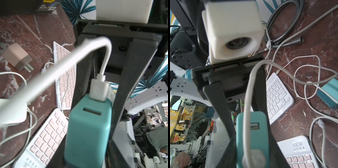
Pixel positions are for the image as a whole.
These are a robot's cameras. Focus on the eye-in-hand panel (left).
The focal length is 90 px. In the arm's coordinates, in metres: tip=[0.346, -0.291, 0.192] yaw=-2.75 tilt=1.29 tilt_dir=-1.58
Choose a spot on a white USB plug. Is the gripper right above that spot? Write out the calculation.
White USB plug: at (98, 90)
Spot straight below the gripper: (13, 145)
Error right in the image ≈ -0.028 m (measured in the arm's xy plane; from this camera angle, the point appears right of the landing spot)
Error up in the image ≈ 0.027 m
Image right, in the arm's axes = (cos(yaw), sin(yaw)) = (cos(-2.75), sin(-2.75)) = (-0.924, -0.382)
Image up, in the arm's axes = (-sin(yaw), cos(yaw)) = (0.382, -0.924)
Move = error right · image right + error up · image up = -0.028 · (-0.924, -0.382) + 0.027 · (0.382, -0.924) = (0.036, -0.014) m
Target = tip + move = (0.346, -0.291) + (0.036, -0.014) = (0.382, -0.305) m
Length of the move = √(0.036² + (-0.014)²) = 0.039 m
Lined up (within 0.02 m)? 0.039 ≥ 0.02, so no
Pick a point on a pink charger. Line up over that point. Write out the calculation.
Pink charger: at (17, 56)
Spot straight below the gripper: (13, 145)
Error right in the image ≈ -0.067 m (measured in the arm's xy plane; from this camera angle, the point appears right of the landing spot)
Error up in the image ≈ 0.146 m
Image right, in the arm's axes = (cos(yaw), sin(yaw)) = (cos(-2.75), sin(-2.75)) = (-0.924, -0.382)
Image up, in the arm's axes = (-sin(yaw), cos(yaw)) = (0.382, -0.924)
Move = error right · image right + error up · image up = -0.067 · (-0.924, -0.382) + 0.146 · (0.382, -0.924) = (0.118, -0.109) m
Target = tip + move = (0.346, -0.291) + (0.118, -0.109) = (0.464, -0.400) m
Length of the move = √(0.118² + (-0.109)²) = 0.161 m
Lined up before the move (within 0.02 m)? 0.161 ≥ 0.02, so no
